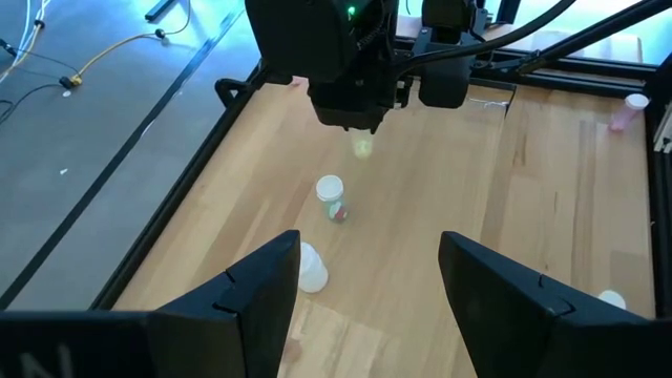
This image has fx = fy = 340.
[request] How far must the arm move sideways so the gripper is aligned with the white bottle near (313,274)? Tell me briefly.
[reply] 3.4 cm to the left, roughly.
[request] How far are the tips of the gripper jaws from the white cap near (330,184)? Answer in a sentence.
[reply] The fingertips are 22.7 cm from the white cap near (330,184).
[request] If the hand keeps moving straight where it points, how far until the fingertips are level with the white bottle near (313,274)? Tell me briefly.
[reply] Looks like 16.9 cm.
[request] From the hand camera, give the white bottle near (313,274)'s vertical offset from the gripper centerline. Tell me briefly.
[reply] Should be 12.1 cm down.
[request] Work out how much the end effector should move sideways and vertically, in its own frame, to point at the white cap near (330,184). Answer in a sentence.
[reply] To center the white cap near (330,184) on the tool axis, the gripper moves 2.0 cm to the left and 5.2 cm down.
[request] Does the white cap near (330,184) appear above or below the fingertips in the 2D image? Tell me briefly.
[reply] The white cap near (330,184) appears above the fingertips in the 2D image.
